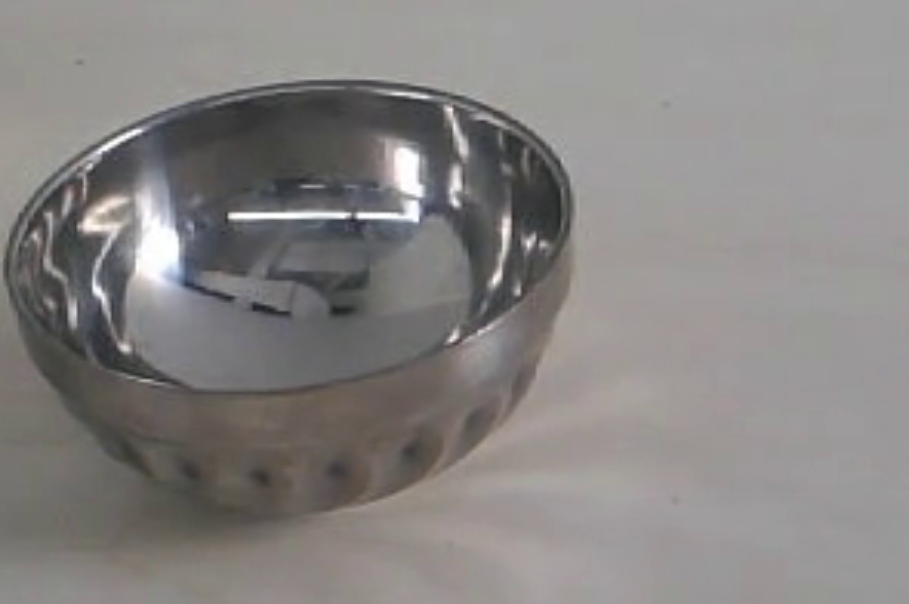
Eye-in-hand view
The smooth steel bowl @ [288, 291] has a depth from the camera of 0.382 metres.
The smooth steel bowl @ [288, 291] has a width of 0.122 metres.
